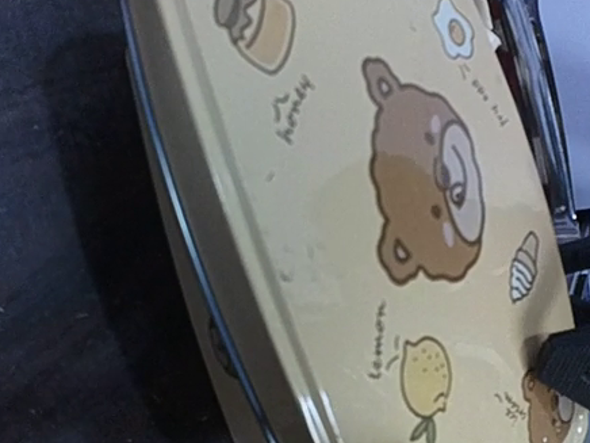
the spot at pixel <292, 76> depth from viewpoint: 3.4 in.
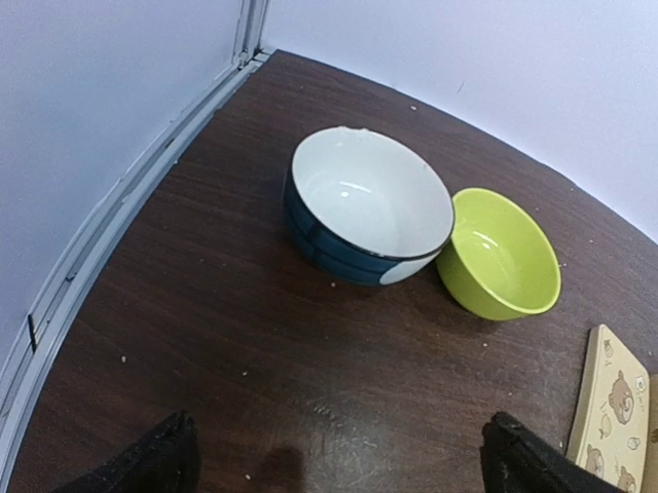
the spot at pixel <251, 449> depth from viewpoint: 6.5 in.
